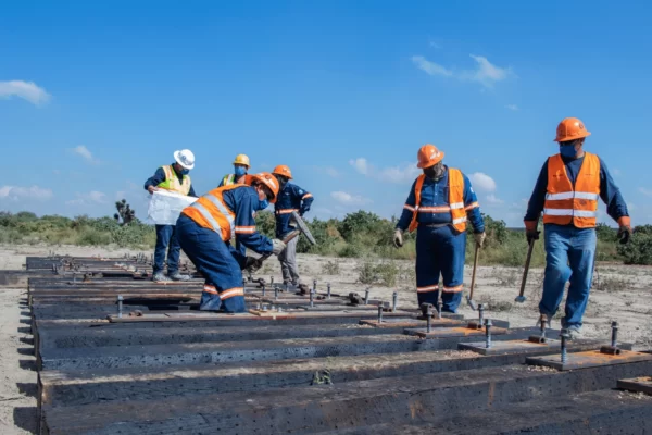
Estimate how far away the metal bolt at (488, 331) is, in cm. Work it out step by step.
Opposite edges: (488, 318), (488, 348)
Real span ~ 18.9 cm
Span in the image = 348 - 318 = 30 px
Focal length ~ 680 px
Depth = focal length * real span / span in the image = 680 * 18.9 / 30 = 428.4 cm
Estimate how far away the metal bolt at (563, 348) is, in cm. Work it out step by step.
Opposite edges: (564, 328), (564, 364)
Real span ~ 20.2 cm
Span in the image = 364 - 328 = 36 px
Depth = focal length * real span / span in the image = 680 * 20.2 / 36 = 381.6 cm
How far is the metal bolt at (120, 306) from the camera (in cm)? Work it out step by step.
Opposite edges: (120, 294), (119, 317)
Real span ~ 18.1 cm
Span in the image = sqrt((120 - 119)**2 + (317 - 294)**2) = 23 px
Depth = focal length * real span / span in the image = 680 * 18.1 / 23 = 535.1 cm
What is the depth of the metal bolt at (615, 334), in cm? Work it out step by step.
Opposite edges: (613, 321), (614, 352)
Real span ~ 19.8 cm
Span in the image = sqrt((614 - 613)**2 + (352 - 321)**2) = 31 px
Depth = focal length * real span / span in the image = 680 * 19.8 / 31 = 434.3 cm
